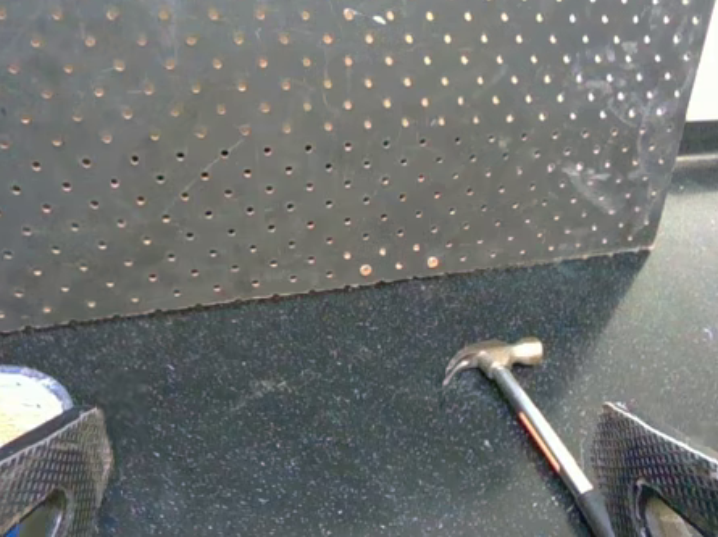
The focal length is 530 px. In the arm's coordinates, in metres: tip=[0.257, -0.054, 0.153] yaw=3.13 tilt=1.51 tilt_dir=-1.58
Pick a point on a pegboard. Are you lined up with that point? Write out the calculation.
Pegboard: at (242, 134)
Going straight down, the gripper lands: below the image
Error right in the image ≈ -0.070 m
Error up in the image ≈ 0.230 m
Image right, in the arm's axes = (cos(yaw), sin(yaw)) = (cos(3.13), sin(3.13)) = (-1.000, 0.012)
Image up, in the arm's axes = (-sin(yaw), cos(yaw)) = (-0.012, -1.000)
Move = error right × image right + error up × image up = -0.070 × (-1.000, 0.012) + 0.230 × (-0.012, -1.000) = (0.067, -0.231) m
Target = tip + move = (0.257, -0.054) + (0.067, -0.231) = (0.324, -0.285) m
Length of the move = √(0.067² + (-0.231)²) = 0.241 m
Lined up (within 0.02 m)? 0.241 ≥ 0.02, so no
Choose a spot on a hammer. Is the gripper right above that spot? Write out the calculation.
Hammer: at (525, 400)
Going straight down, the gripper lands: below the image
Error right in the image ≈ 0.094 m
Error up in the image ≈ 0.132 m
Image right, in the arm's axes = (cos(yaw), sin(yaw)) = (cos(3.13), sin(3.13)) = (-1.000, 0.012)
Image up, in the arm's axes = (-sin(yaw), cos(yaw)) = (-0.012, -1.000)
Move = error right × image right + error up × image up = 0.094 × (-1.000, 0.012) + 0.132 × (-0.012, -1.000) = (-0.096, -0.131) m
Target = tip + move = (0.257, -0.054) + (-0.096, -0.131) = (0.161, -0.185) m
Length of the move = √((-0.096)² + (-0.131)²) = 0.162 m
Lined up (within 0.02 m)? 0.162 ≥ 0.02, so no
